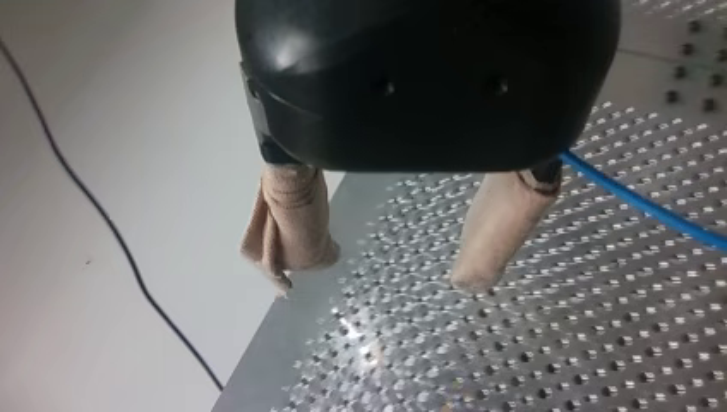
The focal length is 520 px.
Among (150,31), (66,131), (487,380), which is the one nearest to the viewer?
(487,380)

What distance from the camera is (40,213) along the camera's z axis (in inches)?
22.74

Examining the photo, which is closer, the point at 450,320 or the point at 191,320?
the point at 450,320

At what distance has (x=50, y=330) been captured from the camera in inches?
20.15

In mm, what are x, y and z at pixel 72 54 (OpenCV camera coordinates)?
(-394, -224, 695)

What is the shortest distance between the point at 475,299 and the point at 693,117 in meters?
0.256

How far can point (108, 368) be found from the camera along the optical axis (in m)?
0.480

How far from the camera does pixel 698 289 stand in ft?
1.300

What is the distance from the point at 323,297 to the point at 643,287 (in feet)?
0.846

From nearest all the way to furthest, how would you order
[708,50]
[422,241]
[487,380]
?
[487,380] → [422,241] → [708,50]

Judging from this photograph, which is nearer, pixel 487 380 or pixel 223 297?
pixel 487 380

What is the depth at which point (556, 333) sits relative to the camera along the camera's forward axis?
15.81 inches

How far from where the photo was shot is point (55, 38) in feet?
2.360

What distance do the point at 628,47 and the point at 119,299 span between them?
555 mm

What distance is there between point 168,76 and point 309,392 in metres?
0.427

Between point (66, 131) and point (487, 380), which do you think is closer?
point (487, 380)

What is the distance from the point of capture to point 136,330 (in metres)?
0.491

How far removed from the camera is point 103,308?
0.511 m

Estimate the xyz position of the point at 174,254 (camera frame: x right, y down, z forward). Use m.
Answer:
(-0.192, 0.032, 0.514)

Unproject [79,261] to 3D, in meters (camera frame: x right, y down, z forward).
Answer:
(-0.300, 0.041, 0.541)

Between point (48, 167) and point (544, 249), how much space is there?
0.558 m

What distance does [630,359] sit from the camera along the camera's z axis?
0.383 m

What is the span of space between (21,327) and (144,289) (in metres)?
0.137
